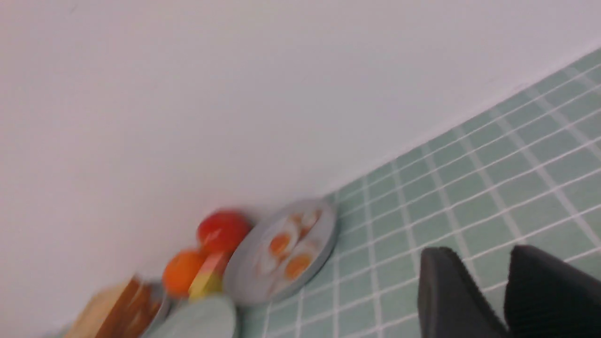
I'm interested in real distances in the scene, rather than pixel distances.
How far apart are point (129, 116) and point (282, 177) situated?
0.766 feet

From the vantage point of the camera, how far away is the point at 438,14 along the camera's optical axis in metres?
0.507

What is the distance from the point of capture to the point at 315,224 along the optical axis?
0.592 metres

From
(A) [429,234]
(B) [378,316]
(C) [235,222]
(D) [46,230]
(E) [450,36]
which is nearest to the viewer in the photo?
(B) [378,316]

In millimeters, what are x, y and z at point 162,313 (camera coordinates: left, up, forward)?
(217, -202, 632)

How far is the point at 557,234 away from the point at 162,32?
0.483 metres

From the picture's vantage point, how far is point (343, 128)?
596 millimetres

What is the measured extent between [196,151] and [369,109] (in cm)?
25.9

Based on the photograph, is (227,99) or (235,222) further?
(235,222)

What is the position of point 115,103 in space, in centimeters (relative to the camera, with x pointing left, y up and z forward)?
(26.8, 10.2, 59.0)

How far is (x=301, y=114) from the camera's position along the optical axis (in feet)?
1.924

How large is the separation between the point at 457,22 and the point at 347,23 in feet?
0.429

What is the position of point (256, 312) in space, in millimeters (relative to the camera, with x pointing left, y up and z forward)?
(66, -169, 531)

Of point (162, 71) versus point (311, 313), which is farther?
point (162, 71)

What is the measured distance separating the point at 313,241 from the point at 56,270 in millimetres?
525

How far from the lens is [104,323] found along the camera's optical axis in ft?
1.911

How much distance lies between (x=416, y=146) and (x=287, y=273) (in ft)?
0.820

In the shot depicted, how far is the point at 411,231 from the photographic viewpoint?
46.8cm

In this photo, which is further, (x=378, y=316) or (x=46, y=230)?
(x=46, y=230)

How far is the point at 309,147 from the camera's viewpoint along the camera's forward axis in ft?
2.017

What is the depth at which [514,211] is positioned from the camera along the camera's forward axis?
40.1cm

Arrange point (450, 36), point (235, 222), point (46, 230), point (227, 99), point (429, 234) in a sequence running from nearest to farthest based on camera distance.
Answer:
point (429, 234), point (450, 36), point (227, 99), point (235, 222), point (46, 230)

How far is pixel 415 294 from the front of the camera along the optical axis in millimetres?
397
